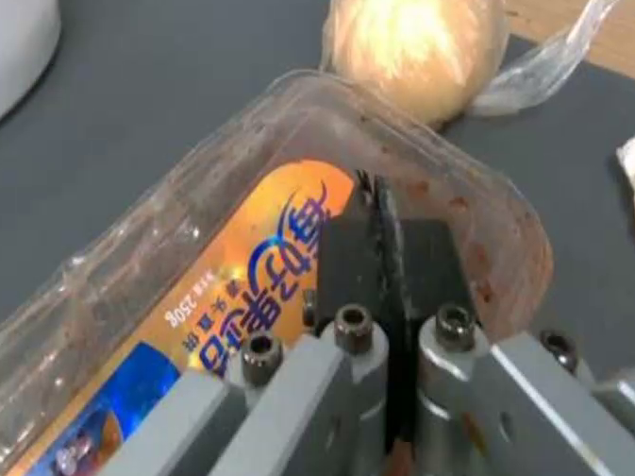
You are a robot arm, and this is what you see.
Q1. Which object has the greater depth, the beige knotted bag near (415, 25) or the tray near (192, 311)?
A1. The beige knotted bag

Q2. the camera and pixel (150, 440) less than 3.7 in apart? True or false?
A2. True

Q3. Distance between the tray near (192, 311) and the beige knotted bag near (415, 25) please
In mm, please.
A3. 129 mm

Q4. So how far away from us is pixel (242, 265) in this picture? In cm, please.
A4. 12.8 cm

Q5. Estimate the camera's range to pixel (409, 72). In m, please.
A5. 0.193 m

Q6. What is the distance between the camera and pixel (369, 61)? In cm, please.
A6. 19.8 cm

